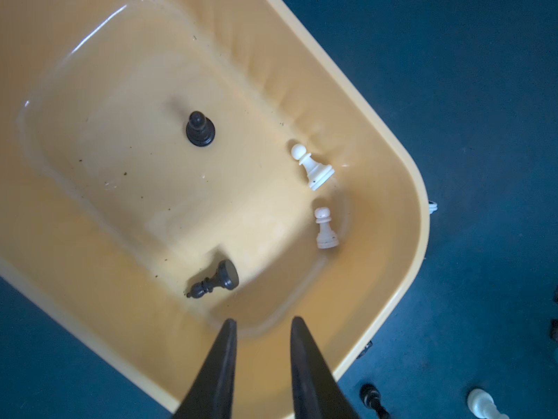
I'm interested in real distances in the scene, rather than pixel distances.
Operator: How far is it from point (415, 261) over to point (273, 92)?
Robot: 14.5 centimeters
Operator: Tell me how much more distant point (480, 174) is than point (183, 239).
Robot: 7.6 centimeters
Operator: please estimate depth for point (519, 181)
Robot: 27.4 centimeters
